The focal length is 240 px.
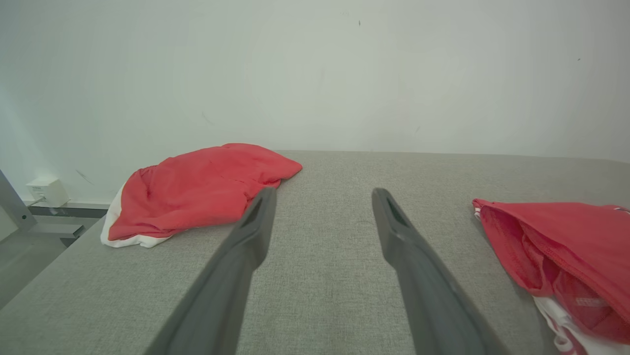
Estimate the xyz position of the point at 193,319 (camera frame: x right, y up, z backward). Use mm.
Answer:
(-28, -34, -54)

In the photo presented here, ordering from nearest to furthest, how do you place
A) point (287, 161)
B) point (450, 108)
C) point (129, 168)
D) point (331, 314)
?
1. point (331, 314)
2. point (287, 161)
3. point (450, 108)
4. point (129, 168)

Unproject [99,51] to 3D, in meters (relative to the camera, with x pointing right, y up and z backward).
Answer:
(-0.557, 0.307, -0.590)

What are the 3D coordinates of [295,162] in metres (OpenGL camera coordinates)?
(-0.034, 0.012, -0.410)

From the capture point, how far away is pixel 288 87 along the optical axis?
619 millimetres

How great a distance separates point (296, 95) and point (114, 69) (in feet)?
1.59

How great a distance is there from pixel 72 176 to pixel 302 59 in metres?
0.85

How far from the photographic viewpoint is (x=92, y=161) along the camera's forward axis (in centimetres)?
73.7

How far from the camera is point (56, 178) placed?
771mm

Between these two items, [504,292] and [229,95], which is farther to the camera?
[229,95]

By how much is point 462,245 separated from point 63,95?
1000 millimetres

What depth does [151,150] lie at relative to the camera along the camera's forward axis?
71.2 cm

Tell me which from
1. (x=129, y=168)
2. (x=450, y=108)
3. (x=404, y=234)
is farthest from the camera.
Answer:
(x=129, y=168)

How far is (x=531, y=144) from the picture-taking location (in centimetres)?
66.8

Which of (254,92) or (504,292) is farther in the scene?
(254,92)

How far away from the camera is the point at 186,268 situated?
0.24 m

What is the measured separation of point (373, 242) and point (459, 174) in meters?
0.23

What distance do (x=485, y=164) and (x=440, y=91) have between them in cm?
26.8

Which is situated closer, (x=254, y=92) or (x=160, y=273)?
(x=160, y=273)

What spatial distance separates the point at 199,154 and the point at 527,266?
0.45 m

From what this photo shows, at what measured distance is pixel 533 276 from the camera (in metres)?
0.21

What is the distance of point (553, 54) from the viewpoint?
562 millimetres

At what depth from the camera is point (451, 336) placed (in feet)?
0.17
